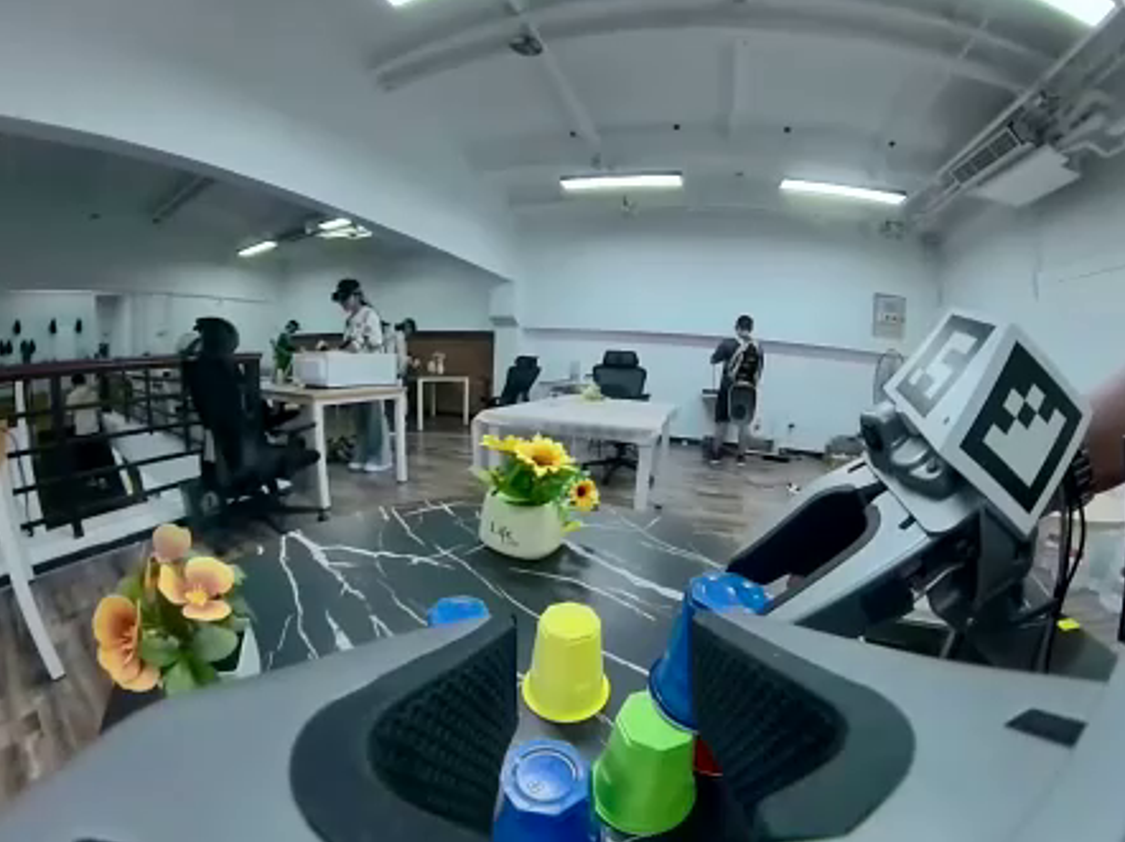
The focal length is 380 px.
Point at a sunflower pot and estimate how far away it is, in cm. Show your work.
Position in the image: (517, 532)
Opposite edges: (482, 521), (562, 535)
Size in pixels = sqrt((562 - 482)**2 + (535 - 521)**2) = 81 px
Real size ~ 11.9 cm
Depth = focal length * real size / size in pixels = 380 * 11.9 / 81 = 55.8 cm
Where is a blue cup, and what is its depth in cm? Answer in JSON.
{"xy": [716, 591], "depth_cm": 19.8}
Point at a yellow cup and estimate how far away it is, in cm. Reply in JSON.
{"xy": [563, 685], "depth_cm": 27.1}
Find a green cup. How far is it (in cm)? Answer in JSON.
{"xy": [642, 772], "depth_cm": 18.2}
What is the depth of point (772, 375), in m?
4.63
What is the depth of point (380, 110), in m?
2.50
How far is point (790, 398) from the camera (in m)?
4.61
